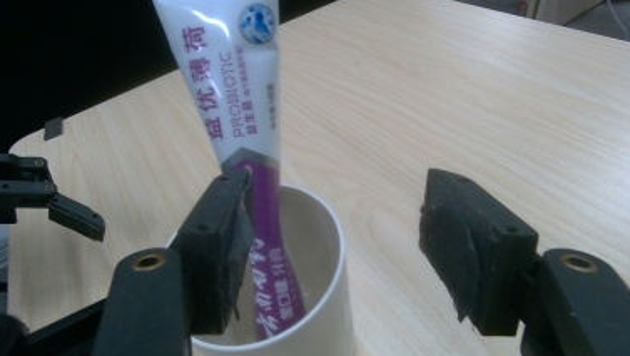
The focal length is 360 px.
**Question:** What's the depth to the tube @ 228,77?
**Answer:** 12.5cm

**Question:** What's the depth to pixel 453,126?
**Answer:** 33.1cm

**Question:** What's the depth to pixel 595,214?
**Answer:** 24.8cm

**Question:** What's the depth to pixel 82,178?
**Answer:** 35.8cm

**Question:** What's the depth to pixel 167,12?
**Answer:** 12.1cm

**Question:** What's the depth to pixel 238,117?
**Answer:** 12.8cm

